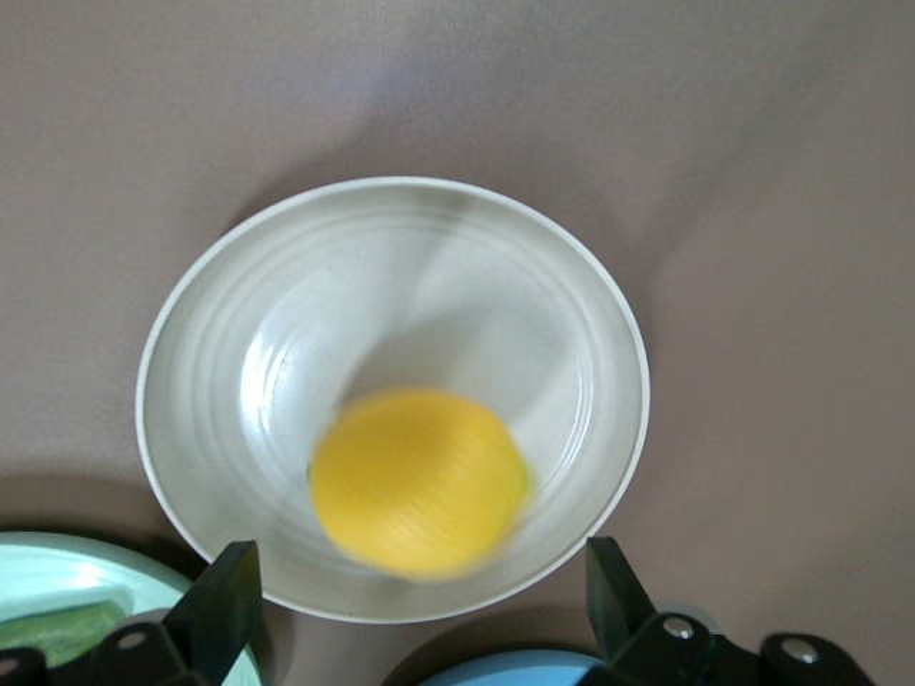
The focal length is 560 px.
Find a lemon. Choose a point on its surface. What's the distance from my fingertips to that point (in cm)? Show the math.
Where the fingertips would meet: pixel (424, 546), depth ≈ 16.4 cm
Lemon: pixel (418, 472), depth ≈ 19.7 cm
Forward = object depth − fingertip depth = 19.7 − 16.4 = 3.3 cm
Right of the fingertips ≈ -0.4 cm
Down from the fingertips ≈ -1.4 cm
Distance = √(forward² + right² + down²) = √(3.3² + (-0.4)² + (-1.4)²) = 3.6 cm
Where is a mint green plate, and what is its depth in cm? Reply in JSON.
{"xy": [52, 572], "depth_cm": 24.3}
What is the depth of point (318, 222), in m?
0.189
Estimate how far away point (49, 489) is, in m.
0.239
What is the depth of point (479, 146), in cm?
20.5
